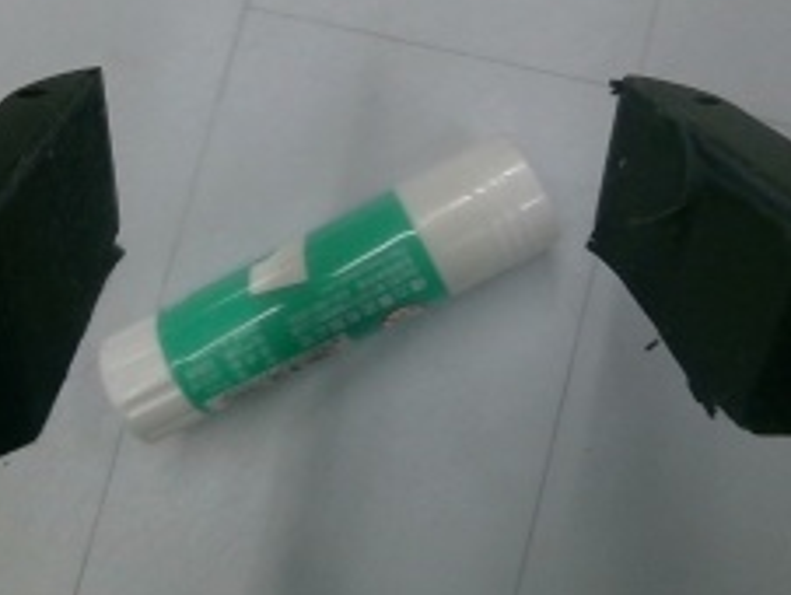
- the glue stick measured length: 95 mm
